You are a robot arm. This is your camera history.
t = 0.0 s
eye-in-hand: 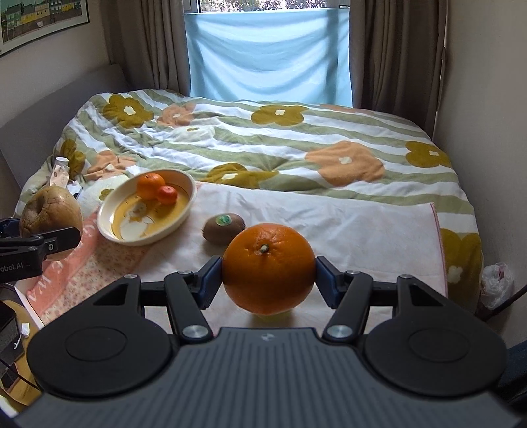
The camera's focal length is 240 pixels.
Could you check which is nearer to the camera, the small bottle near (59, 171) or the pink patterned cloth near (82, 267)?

the pink patterned cloth

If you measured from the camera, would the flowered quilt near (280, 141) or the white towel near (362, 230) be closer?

the white towel

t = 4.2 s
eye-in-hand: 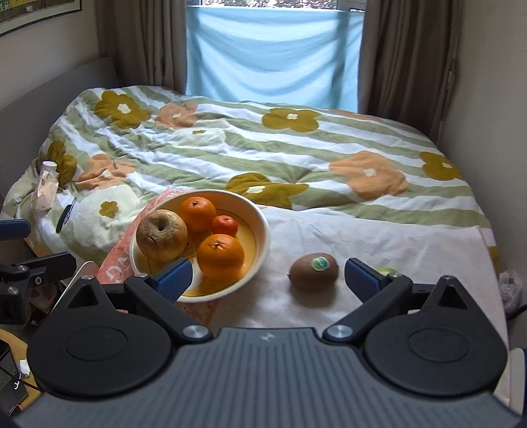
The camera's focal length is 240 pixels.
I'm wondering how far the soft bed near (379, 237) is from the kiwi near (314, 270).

15.0 centimetres

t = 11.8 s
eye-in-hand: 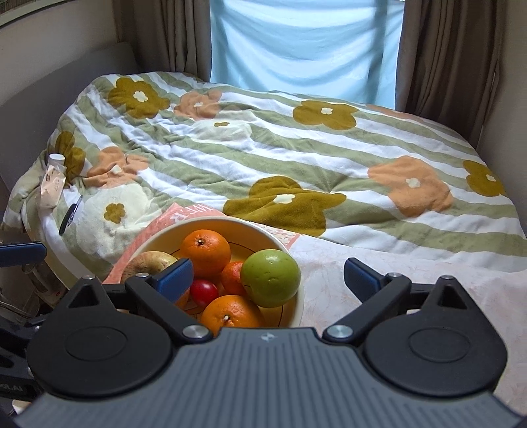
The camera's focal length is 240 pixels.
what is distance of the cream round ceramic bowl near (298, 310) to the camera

21.0 centimetres

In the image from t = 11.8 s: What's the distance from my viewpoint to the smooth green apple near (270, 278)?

20.0 centimetres

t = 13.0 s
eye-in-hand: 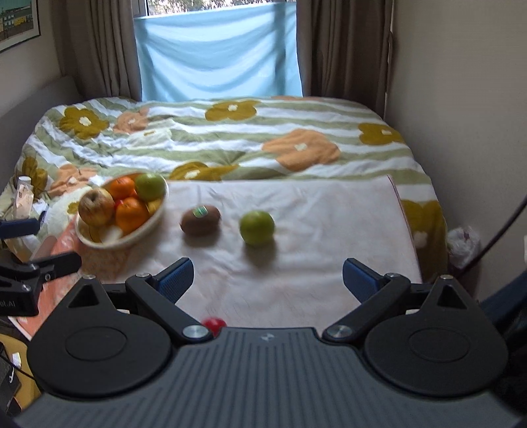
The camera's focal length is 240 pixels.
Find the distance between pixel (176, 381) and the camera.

3.8 centimetres

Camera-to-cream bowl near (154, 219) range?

36.2 centimetres

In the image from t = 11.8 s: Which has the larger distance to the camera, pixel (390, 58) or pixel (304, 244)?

pixel (390, 58)

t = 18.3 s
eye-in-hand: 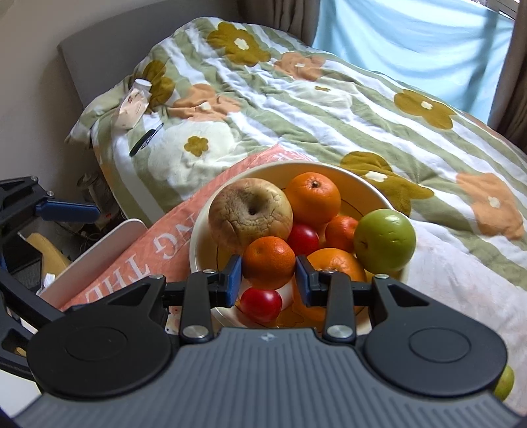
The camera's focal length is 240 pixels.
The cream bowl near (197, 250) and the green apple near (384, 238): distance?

15.4 centimetres

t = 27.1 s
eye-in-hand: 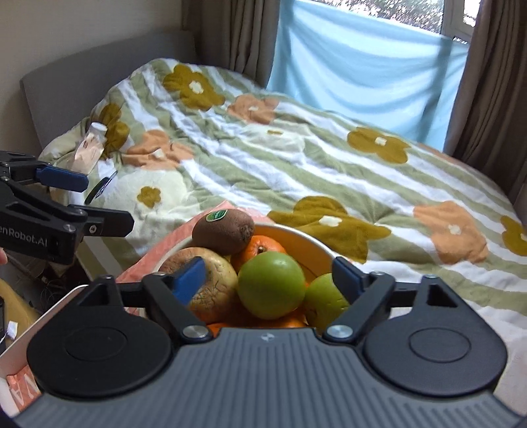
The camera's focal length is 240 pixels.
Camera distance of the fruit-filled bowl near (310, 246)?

25.4 centimetres

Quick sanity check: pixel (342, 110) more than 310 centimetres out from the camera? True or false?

false

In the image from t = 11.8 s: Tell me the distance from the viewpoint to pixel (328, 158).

74.5 centimetres

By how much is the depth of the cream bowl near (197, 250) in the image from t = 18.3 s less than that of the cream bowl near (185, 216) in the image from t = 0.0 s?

17.9 centimetres

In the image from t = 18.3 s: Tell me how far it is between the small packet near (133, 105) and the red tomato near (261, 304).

82.8 centimetres

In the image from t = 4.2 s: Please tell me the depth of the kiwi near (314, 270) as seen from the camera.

28.7 centimetres

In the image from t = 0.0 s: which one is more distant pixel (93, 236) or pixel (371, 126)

pixel (371, 126)

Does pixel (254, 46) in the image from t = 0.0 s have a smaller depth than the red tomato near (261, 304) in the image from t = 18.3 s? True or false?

false

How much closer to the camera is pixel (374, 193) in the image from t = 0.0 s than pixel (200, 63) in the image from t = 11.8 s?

59.8 centimetres

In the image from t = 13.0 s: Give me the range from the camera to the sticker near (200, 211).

36.9 centimetres

